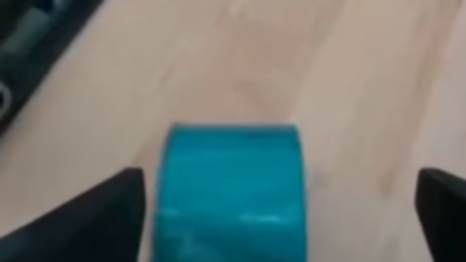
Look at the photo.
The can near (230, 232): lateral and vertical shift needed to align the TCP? Left: 1.4 cm, then down: 0.9 cm
